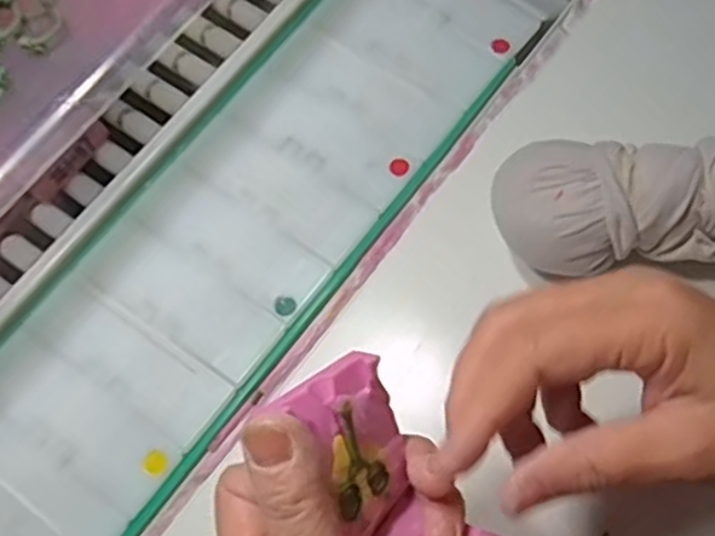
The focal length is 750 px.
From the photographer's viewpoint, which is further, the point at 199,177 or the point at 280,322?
the point at 199,177

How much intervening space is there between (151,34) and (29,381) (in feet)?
0.70

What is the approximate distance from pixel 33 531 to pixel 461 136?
11.31 inches

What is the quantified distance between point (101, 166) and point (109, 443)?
161mm

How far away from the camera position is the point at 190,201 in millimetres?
420

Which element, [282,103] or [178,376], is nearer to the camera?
[178,376]

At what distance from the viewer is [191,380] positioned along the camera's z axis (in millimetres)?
381

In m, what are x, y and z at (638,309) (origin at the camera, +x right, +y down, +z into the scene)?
(0.082, 0.012, 0.206)

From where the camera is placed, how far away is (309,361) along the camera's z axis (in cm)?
38.3

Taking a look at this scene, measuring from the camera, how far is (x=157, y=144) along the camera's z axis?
1.476ft

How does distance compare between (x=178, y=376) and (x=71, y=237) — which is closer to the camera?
(x=178, y=376)

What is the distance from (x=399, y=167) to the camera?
1.332 feet

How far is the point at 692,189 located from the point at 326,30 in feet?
0.76

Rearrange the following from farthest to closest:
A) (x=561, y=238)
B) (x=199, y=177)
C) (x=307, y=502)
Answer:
(x=199, y=177) → (x=561, y=238) → (x=307, y=502)

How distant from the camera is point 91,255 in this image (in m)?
0.42

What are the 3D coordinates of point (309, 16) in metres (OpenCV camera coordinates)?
(-0.024, -0.144, 0.456)

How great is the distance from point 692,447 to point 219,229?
27.7 centimetres

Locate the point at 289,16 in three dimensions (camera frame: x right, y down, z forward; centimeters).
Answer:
(-3.6, -14.6, 46.5)

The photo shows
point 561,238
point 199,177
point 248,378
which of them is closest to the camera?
point 561,238

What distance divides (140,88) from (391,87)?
14.8 centimetres

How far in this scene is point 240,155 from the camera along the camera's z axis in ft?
1.40

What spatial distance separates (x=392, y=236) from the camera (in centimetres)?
40.1

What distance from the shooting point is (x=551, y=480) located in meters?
0.21
